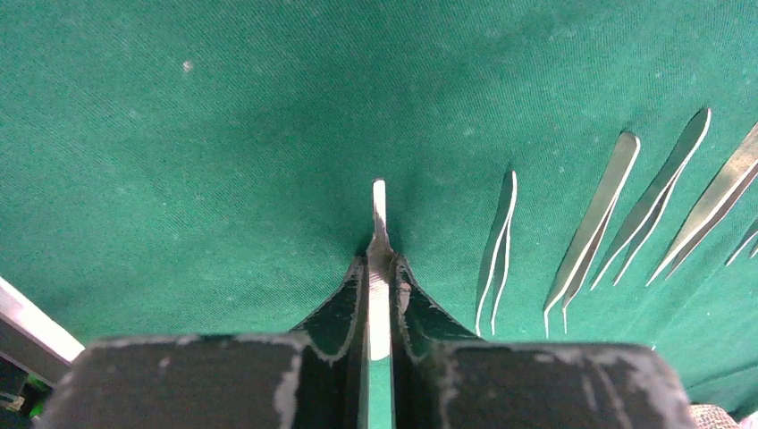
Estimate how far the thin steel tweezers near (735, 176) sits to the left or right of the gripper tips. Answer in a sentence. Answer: Relative to the jaws, the side-to-side position of the thin steel tweezers near (735, 176) is 6.2in to the right.
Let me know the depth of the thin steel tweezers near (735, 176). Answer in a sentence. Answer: The distance from the camera to the thin steel tweezers near (735, 176) comes out to 6.6in.
